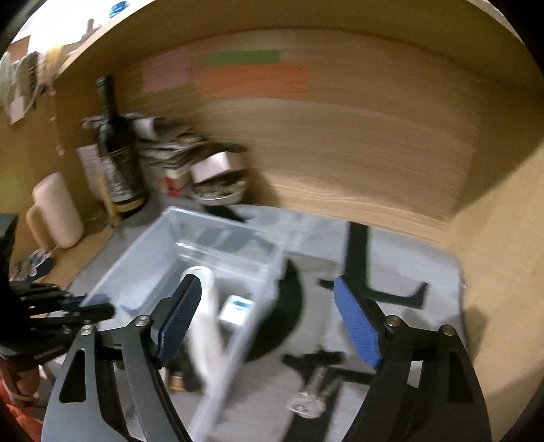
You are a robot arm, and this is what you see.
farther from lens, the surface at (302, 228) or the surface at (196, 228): surface at (302, 228)
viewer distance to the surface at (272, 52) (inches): 10.0
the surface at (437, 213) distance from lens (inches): 11.8
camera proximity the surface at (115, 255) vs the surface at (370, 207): surface at (115, 255)
